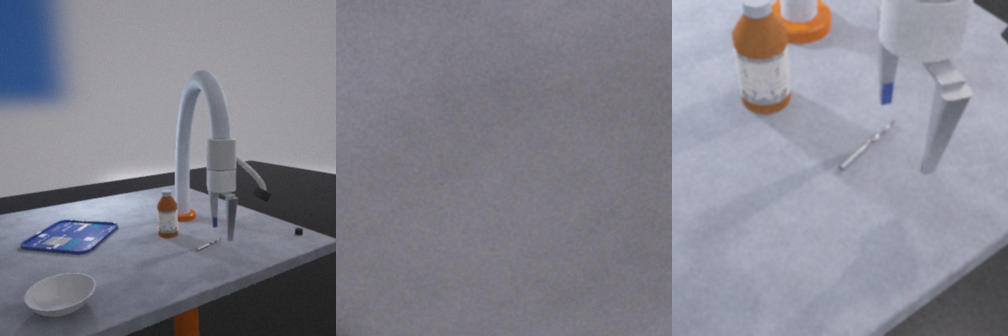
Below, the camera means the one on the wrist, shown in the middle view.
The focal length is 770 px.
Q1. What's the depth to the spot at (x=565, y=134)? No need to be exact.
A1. 15 centimeters.

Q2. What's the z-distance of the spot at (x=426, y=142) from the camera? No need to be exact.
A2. 15 centimeters, roughly.

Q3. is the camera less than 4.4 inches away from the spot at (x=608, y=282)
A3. no

